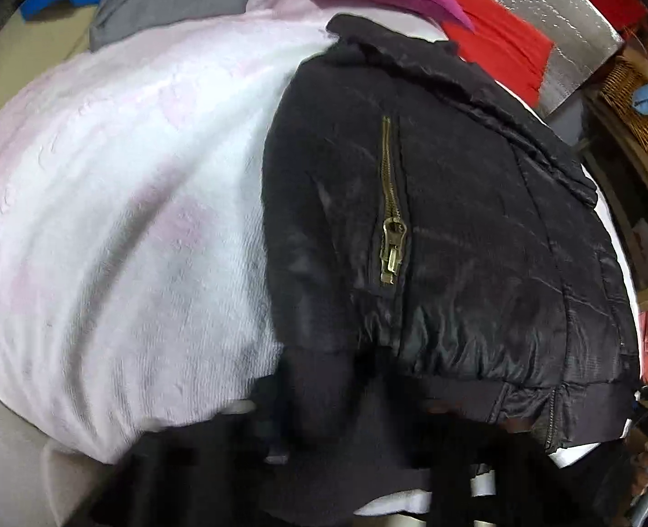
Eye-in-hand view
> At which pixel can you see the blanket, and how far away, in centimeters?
<118, 224>, 14.4cm
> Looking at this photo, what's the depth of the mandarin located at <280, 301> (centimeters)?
no mandarin in this image
